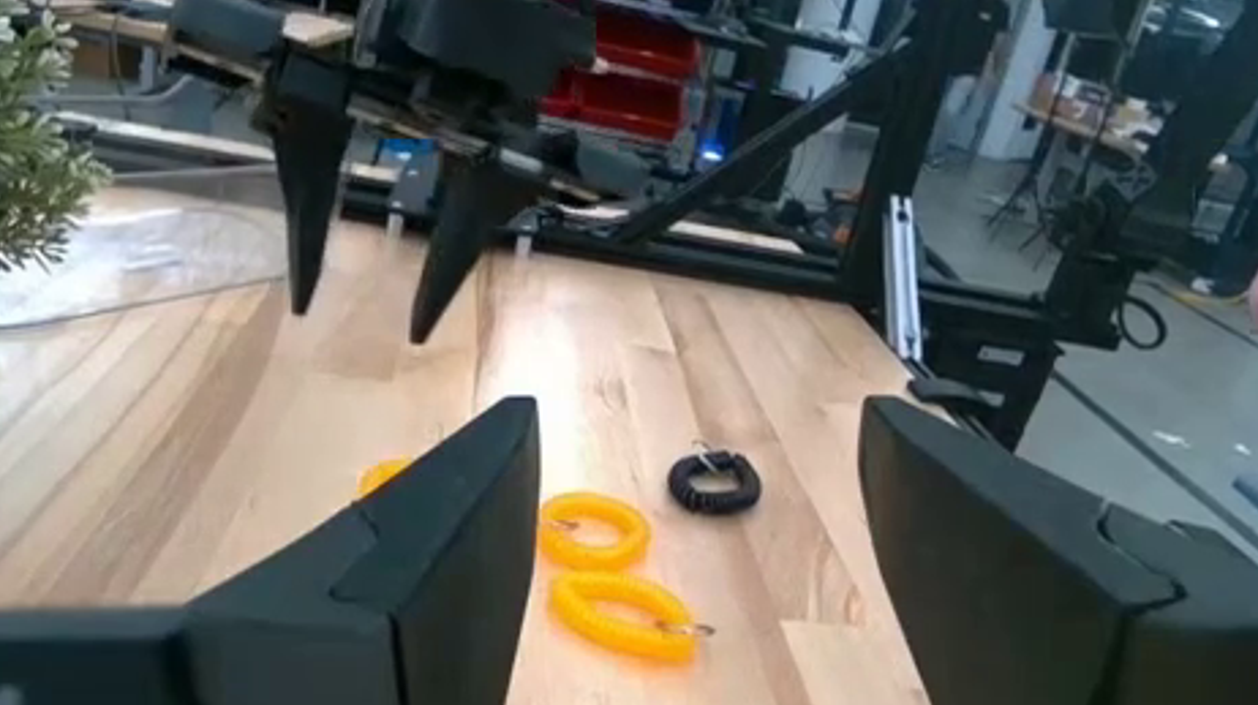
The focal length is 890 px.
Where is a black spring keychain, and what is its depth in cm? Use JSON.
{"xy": [712, 461], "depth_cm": 48.0}
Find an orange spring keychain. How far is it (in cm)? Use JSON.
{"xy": [578, 507], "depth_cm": 42.2}
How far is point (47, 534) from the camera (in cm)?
33.4
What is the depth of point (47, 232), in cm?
33.2
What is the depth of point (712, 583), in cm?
39.5
